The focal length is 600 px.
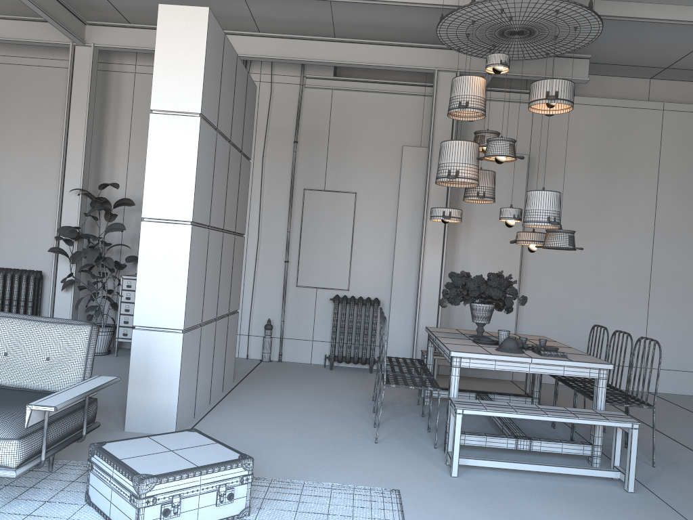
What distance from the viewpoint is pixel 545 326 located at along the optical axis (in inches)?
317

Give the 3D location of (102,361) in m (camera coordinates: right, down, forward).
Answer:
(-2.91, 1.21, 7.17)

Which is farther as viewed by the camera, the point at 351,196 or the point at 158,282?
the point at 351,196

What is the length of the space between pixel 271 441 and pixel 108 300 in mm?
3889

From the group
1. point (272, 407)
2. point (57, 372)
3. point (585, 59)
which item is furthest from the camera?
point (585, 59)

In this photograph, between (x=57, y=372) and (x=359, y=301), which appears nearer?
(x=57, y=372)

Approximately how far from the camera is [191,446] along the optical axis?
3341 mm

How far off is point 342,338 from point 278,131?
2.93m

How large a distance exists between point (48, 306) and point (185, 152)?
4888 mm

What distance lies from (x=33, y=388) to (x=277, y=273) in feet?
15.5

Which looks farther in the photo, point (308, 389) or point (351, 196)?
point (351, 196)

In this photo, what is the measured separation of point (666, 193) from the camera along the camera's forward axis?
801 cm

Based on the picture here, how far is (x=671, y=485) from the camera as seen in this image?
4281 mm

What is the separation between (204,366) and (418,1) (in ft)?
14.0

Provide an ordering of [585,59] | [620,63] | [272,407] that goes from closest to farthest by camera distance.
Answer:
[272,407] → [585,59] → [620,63]

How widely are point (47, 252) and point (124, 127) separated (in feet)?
6.62

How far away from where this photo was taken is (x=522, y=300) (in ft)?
17.5

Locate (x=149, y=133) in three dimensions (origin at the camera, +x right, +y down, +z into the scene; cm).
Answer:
(-149, -96, 454)

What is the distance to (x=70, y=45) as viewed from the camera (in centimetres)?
752

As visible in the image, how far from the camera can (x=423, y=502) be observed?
142 inches

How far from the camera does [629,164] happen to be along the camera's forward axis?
26.3ft

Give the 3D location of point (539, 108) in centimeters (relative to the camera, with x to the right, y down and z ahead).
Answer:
(186, -146, 580)

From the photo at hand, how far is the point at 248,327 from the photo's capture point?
26.7 feet
